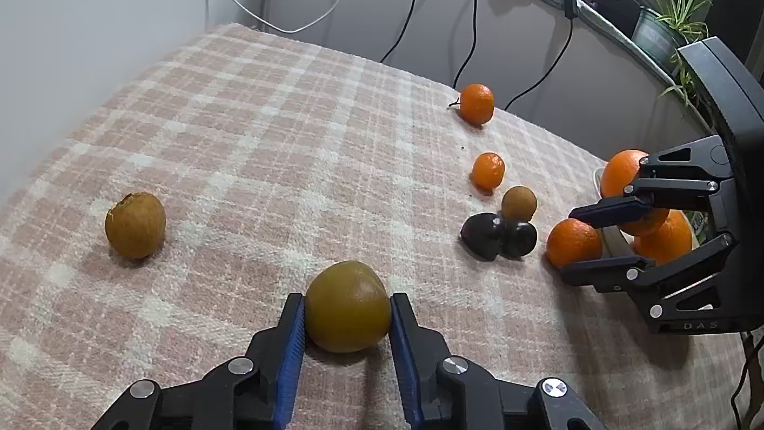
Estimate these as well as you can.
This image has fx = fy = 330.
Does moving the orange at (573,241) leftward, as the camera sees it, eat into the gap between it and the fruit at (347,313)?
Yes
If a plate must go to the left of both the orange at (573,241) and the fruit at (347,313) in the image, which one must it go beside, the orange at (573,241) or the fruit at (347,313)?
The fruit
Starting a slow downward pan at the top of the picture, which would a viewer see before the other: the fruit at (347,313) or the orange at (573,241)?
The orange
